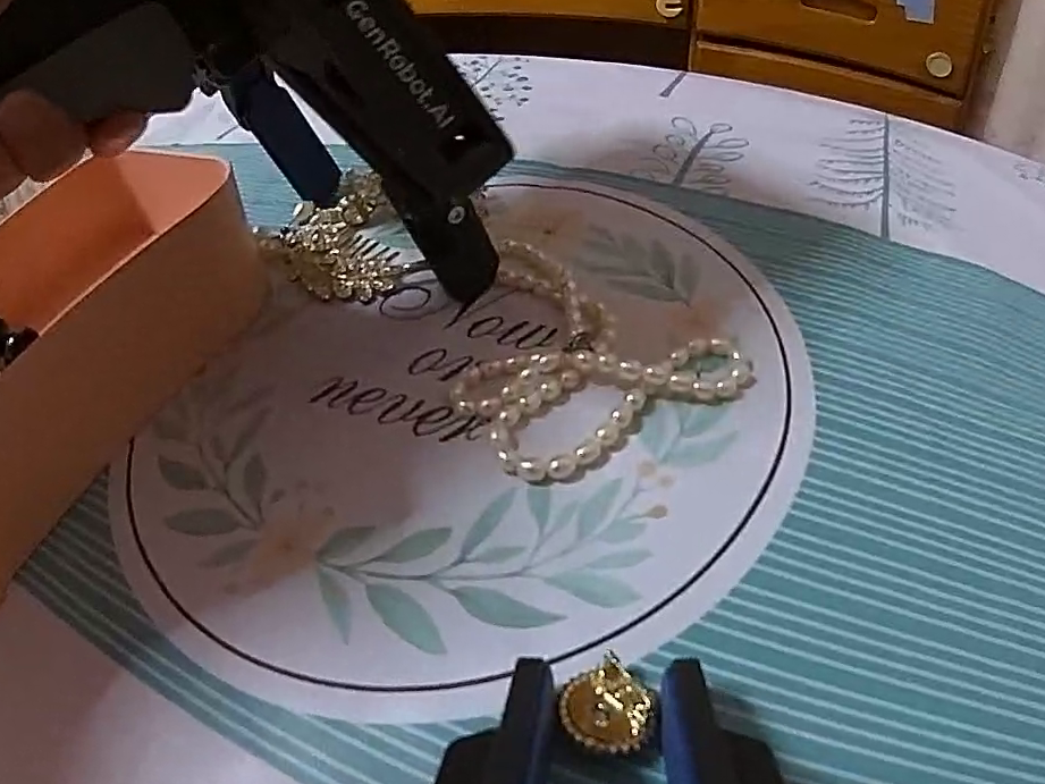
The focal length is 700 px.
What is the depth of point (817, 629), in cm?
13.9
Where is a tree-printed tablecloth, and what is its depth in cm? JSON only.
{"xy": [997, 445], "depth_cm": 16.9}
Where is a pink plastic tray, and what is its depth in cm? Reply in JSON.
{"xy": [69, 353], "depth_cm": 13.9}
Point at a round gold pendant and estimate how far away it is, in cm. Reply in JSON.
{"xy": [605, 713], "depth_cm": 12.2}
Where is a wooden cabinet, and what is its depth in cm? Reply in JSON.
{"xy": [827, 1], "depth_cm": 60.7}
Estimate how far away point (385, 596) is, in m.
0.143
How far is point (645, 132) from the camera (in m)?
0.272
